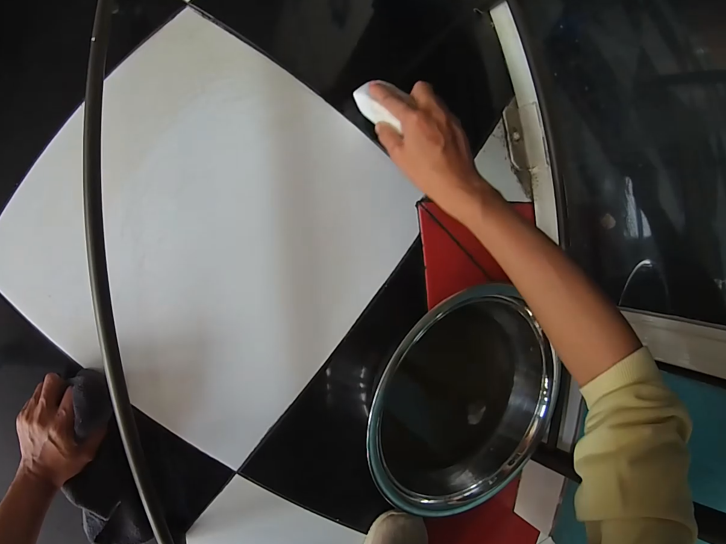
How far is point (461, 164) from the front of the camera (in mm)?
325

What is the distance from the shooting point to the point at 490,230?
30.5cm

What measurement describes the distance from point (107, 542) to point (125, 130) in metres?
0.493

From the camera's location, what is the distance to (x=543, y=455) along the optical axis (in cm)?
44.9

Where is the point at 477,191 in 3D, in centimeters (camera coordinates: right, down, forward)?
(10.5, -7.3, 31.9)

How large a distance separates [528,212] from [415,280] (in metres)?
0.225

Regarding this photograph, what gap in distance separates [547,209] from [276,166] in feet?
1.252

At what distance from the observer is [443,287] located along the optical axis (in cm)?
45.6

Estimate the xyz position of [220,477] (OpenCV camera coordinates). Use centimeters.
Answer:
(-15.8, 23.9, 35.9)

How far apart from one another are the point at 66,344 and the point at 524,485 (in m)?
0.734

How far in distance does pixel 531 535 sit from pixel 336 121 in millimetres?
860

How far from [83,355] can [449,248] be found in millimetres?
443

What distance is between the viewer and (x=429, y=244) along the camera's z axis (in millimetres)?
449

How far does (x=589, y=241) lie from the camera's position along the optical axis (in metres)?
0.471

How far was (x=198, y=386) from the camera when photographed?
0.343 meters

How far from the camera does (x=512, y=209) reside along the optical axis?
326mm

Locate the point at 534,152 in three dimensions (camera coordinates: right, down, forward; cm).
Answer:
(26.1, -17.9, 49.5)

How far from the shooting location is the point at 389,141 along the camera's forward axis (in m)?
0.353
